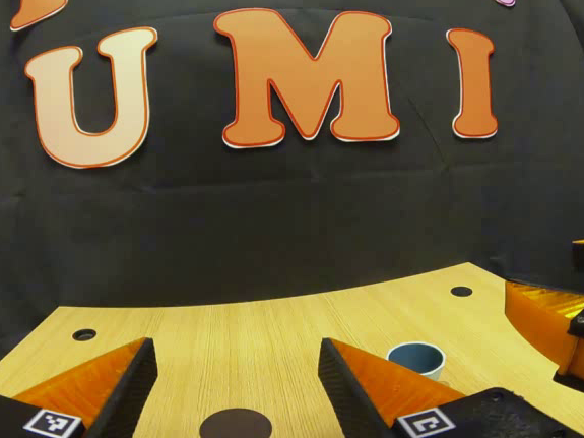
In three-dimensional space, how far apart are pixel [384, 268] and pixel [260, 78]? (in m) Digits only.
=> 0.555
How far off is pixel [156, 306] from whoever took this picture? (in m) Digits only.
=> 0.683
Is the cup near [416, 358] more than 0.6 m from where the picture was taken? True or false?
=> False.
Is pixel [384, 268] nearer to the point the photo was taken from than pixel [149, 62]? True or false?
=> False.
how far between pixel [187, 167] and the cup near [416, 358]
(in m) Digits only.
=> 0.561
Does pixel [402, 188] sit beyond the 0.43 m mark from the camera? True or false?
=> True.
